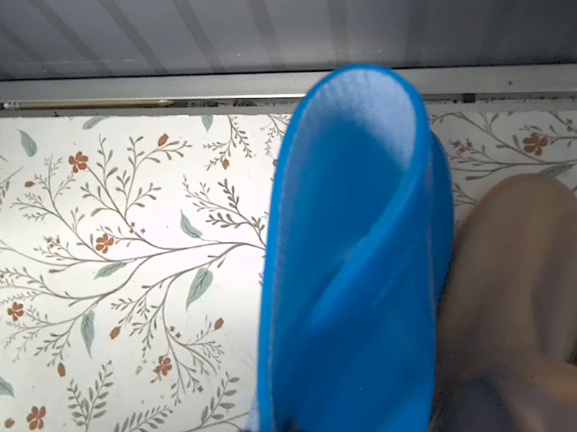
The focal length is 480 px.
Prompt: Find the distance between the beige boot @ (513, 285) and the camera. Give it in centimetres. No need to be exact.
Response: It's about 29 cm away.

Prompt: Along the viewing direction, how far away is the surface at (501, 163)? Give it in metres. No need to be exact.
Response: Roughly 0.35 m.

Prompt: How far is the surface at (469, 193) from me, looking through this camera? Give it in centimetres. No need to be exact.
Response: Estimated at 35 cm.

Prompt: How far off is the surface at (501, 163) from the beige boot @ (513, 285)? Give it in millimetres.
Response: Looks like 102 mm.

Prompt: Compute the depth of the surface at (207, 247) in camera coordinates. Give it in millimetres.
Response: Looks like 380 mm.

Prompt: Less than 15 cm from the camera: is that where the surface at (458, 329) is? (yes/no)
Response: no

